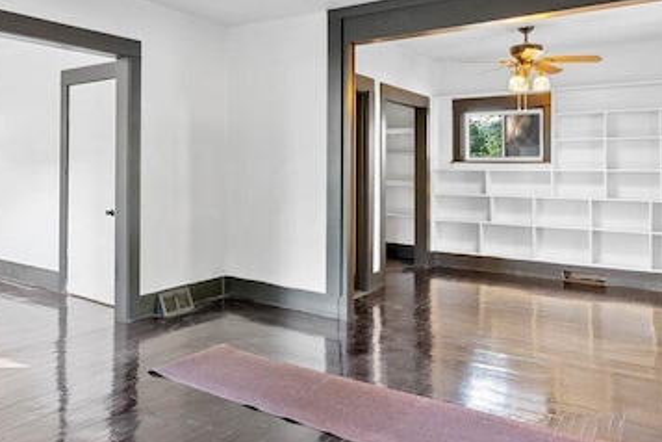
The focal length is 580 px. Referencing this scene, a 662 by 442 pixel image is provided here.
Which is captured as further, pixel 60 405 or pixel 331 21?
pixel 331 21

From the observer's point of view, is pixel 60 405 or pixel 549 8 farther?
pixel 549 8

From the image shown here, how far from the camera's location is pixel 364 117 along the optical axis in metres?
6.30

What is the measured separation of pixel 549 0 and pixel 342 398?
124 inches

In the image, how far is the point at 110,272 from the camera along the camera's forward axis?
549 centimetres

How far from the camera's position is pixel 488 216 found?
25.9ft

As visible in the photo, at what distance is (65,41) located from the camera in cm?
429

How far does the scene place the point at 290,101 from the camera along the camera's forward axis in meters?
5.60

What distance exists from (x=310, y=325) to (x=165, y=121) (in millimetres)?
2314

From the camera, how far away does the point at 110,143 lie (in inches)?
213

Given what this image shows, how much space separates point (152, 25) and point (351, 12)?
5.96ft

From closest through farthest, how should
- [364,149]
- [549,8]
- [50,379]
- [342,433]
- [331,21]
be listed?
[342,433], [50,379], [549,8], [331,21], [364,149]

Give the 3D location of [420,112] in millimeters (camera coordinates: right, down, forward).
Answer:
(1172, -1465, 7813)

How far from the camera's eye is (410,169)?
8499mm

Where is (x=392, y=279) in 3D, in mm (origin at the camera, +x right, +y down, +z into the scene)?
(723, 694, 7203)

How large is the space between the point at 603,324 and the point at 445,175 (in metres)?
3.33

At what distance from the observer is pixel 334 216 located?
540 centimetres

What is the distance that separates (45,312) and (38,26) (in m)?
2.61

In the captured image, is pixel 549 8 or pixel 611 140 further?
pixel 611 140

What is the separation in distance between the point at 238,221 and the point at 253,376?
2466 mm

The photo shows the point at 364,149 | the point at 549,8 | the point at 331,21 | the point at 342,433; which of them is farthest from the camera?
the point at 364,149

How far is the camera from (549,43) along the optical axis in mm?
6874

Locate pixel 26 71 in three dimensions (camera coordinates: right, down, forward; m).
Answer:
(-3.53, -1.73, 6.37)
